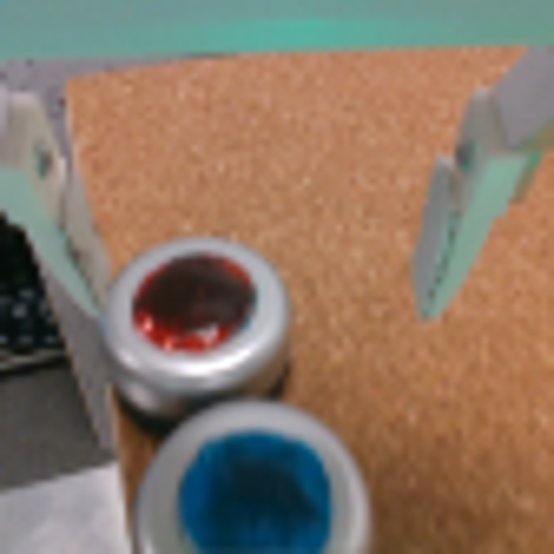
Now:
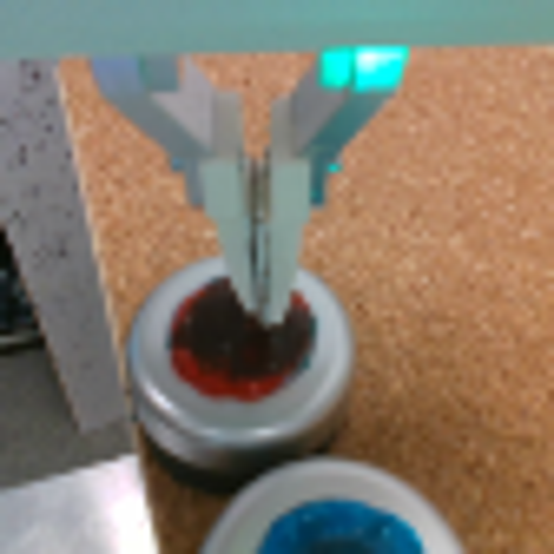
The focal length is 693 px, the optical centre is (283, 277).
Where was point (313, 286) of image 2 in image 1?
[259, 266]
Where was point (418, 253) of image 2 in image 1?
[367, 246]
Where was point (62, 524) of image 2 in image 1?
[72, 518]
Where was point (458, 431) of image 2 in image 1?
[385, 393]
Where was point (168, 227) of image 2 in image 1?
[149, 223]
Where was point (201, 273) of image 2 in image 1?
[164, 254]
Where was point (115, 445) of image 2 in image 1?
hidden
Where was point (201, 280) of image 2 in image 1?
[163, 259]
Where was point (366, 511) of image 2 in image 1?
[278, 435]
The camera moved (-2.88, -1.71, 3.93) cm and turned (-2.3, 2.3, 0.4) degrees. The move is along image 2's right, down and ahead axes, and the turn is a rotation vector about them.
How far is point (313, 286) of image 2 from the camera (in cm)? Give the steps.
In image 1: (259, 266)
Lens distortion: small
With the camera's turn undone = (259, 266) rotated by (2.3, -2.3, -0.4) degrees = (231, 238)
Shift in x = 231 - 313 = -82 px
Pixels from centre = 231 - 283 = -52 px
Depth = (focal length * move right - pixels from centre * move ahead) / shift = (693 * (-2.88) - (-52) * 3.93) / (-82) = (-1995.84 - (-204.36)) / (-82) = -1791.48 / (-82) = 21.8 cm
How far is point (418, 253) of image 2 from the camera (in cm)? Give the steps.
In image 1: (367, 246)
Lens distortion: small
With the camera's turn undone = (367, 246) rotated by (2.3, -2.3, -0.4) degrees = (339, 218)
Shift in x = 339 - 418 = -79 px
Pixels from centre = 339 - 283 = 56 px
Depth = (focal length * move right - pixels from centre * move ahead) / shift = (693 * (-2.88) - 56 * 3.93) / (-79) = (-1995.84 - 220.08) / (-79) = -2215.92 / (-79) = 28.0 cm
